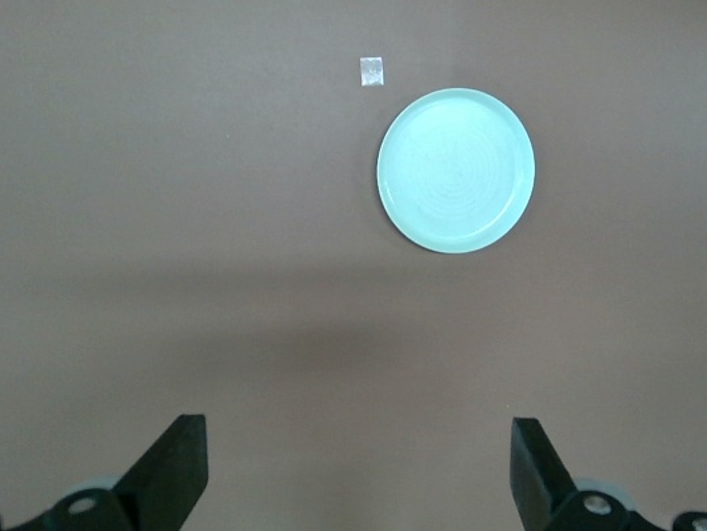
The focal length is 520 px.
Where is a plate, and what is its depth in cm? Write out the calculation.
Pixel: (456, 158)
Edges: (456, 88), (456, 252)
Size in pixels = 252 - 88 = 164 px
Real size ~ 18.7 cm
Depth = focal length * real size / size in pixels = 520 * 18.7 / 164 = 59.3 cm
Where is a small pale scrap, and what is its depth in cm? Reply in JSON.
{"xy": [370, 64], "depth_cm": 55.9}
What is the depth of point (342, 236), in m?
0.582
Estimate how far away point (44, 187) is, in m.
0.515
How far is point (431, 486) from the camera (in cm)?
65.0
